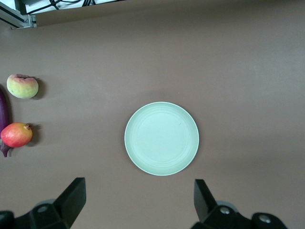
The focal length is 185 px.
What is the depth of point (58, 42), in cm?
59.8
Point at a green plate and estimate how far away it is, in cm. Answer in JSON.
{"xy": [161, 138], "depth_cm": 57.8}
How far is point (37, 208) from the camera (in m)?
0.10
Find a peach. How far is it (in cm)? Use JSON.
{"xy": [22, 86], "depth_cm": 54.6}
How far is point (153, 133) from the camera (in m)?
0.58
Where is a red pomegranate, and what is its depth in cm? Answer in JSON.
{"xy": [17, 135], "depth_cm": 55.9}
